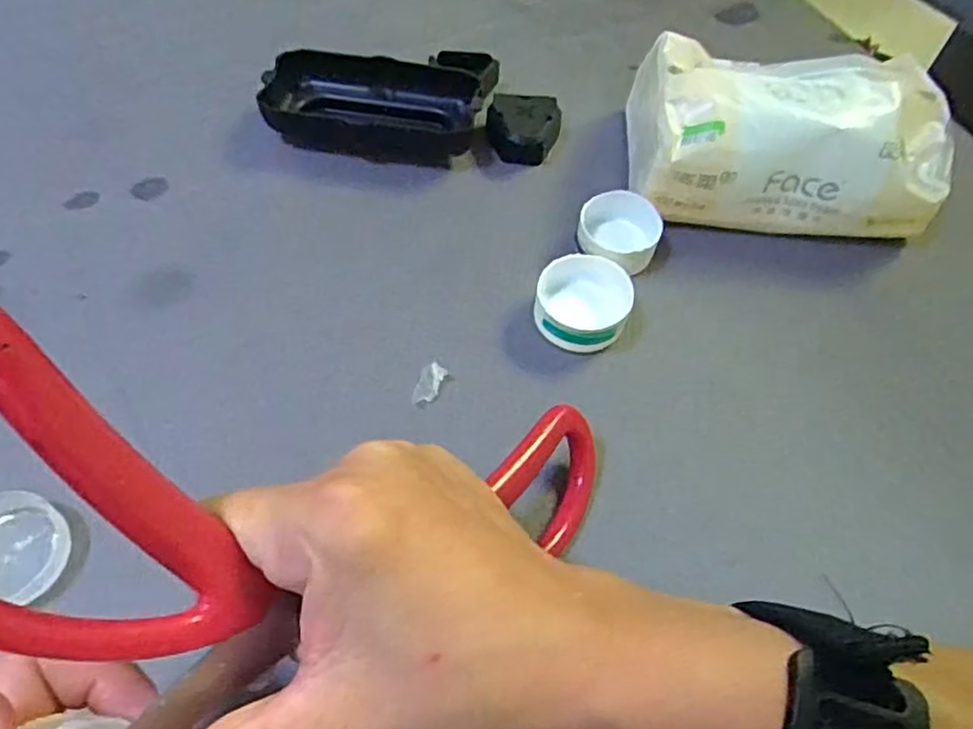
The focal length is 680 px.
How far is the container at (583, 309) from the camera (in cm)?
30.4
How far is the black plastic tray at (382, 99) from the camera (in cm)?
36.6
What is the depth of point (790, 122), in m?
0.31
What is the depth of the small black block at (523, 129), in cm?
36.9
